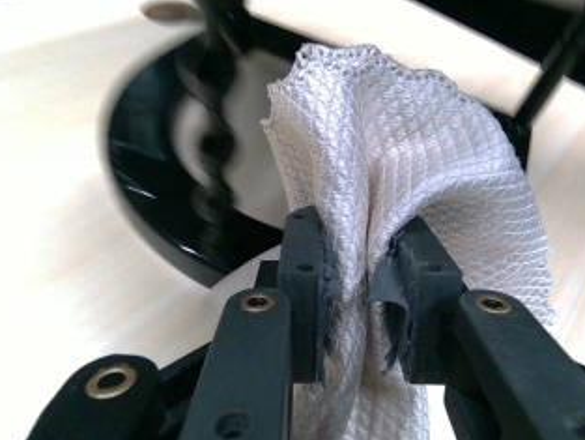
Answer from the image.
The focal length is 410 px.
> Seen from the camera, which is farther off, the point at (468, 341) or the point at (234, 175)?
The point at (234, 175).
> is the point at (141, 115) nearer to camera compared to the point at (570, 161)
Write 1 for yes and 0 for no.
1
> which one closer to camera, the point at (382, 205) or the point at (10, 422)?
The point at (382, 205).
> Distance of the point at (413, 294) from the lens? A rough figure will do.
3 in.
